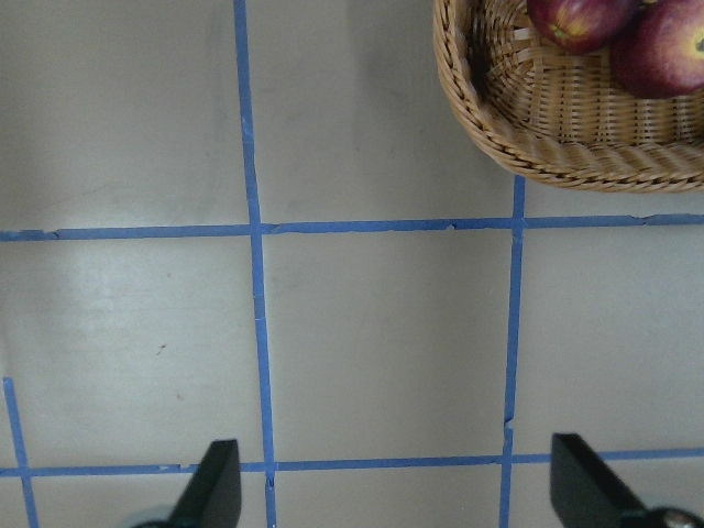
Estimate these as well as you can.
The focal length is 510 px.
The depth of the spot at (476, 317) is 0.478 meters.
The camera depth at the spot at (120, 213) is 0.452 meters.
The distance from the camera to the spot at (52, 29) is 0.419 meters.
In the real scene, the spot at (668, 19) and the spot at (476, 317) are separated by 0.275 meters, point to point.
